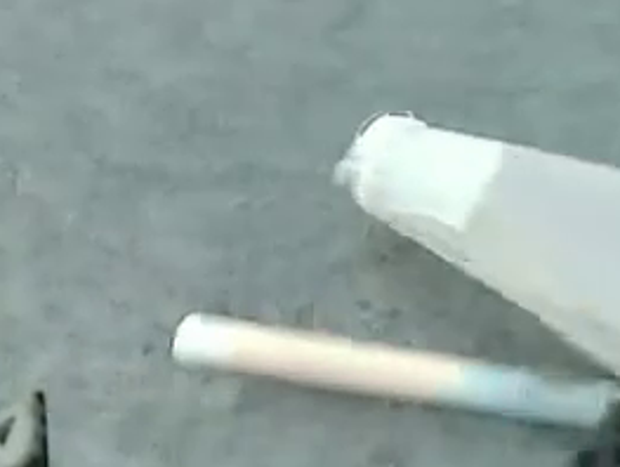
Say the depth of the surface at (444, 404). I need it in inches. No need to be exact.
About 11 in.
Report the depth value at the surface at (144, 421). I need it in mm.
I'd say 257 mm.
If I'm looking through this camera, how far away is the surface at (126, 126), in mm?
The camera is 358 mm from the surface at (126, 126).
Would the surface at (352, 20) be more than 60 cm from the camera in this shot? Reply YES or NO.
NO.
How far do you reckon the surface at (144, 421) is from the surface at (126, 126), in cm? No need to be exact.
Around 13 cm.
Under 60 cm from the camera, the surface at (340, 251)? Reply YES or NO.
YES.
